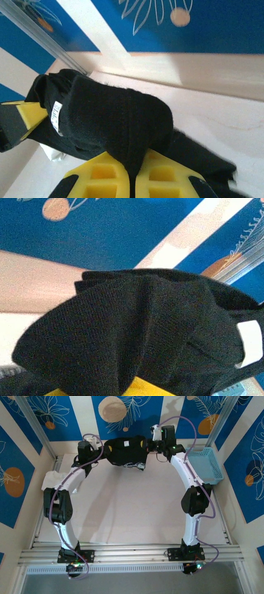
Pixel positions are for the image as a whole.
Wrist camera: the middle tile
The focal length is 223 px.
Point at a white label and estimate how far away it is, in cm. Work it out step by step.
Location: (250, 341)
Edges: (249, 364), (250, 320)
Size in pixels = sqrt((250 - 249)^2 + (364 - 320)^2) = 44 px
Real size ≈ 2.7 cm
Depth = focal length * real size / size in pixels = 223 * 2.7 / 44 = 13.7 cm
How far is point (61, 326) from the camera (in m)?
0.066
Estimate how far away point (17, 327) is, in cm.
39.6
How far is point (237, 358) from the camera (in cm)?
13.0
